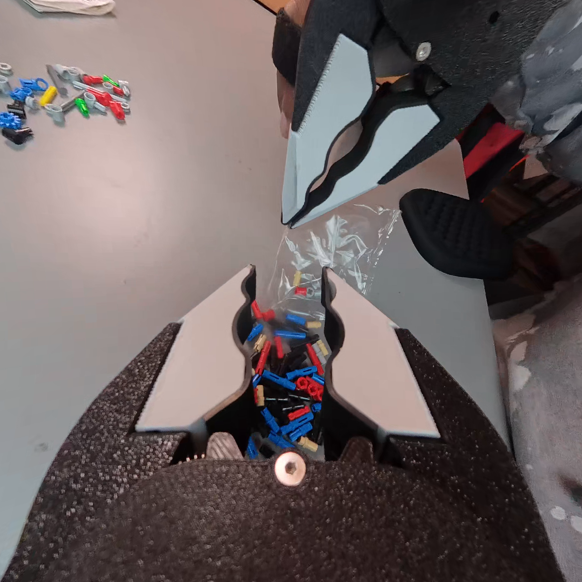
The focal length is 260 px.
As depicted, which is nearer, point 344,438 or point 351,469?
point 351,469

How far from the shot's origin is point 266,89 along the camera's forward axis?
1.149 feet

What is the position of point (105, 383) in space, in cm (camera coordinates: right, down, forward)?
(-10.0, 5.0, 14.1)

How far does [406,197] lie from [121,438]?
0.36 metres

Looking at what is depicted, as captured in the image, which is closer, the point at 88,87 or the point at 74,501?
the point at 74,501

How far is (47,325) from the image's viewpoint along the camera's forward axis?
0.468 ft

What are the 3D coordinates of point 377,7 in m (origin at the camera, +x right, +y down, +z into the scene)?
(0.033, -0.107, 0.103)

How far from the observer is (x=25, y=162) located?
181 mm

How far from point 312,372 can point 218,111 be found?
286 millimetres

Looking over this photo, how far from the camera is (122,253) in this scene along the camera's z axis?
0.582ft

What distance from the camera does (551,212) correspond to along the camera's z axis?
629mm

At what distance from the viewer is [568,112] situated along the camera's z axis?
0.23 m

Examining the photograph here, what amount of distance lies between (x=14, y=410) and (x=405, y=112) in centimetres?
23.3

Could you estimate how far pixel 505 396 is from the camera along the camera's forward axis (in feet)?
0.83

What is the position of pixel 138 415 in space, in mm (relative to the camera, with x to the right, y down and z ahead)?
(-37, 31, 64)

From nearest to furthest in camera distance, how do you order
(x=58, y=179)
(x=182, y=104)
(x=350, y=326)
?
(x=350, y=326), (x=58, y=179), (x=182, y=104)

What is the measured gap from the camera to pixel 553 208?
0.63m

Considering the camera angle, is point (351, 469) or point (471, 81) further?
point (471, 81)

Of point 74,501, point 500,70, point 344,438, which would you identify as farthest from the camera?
point 500,70

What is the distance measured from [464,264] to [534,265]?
204.7cm

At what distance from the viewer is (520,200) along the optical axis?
2.37 metres

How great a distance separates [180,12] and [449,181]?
45.0 cm

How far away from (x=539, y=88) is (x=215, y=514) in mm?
349
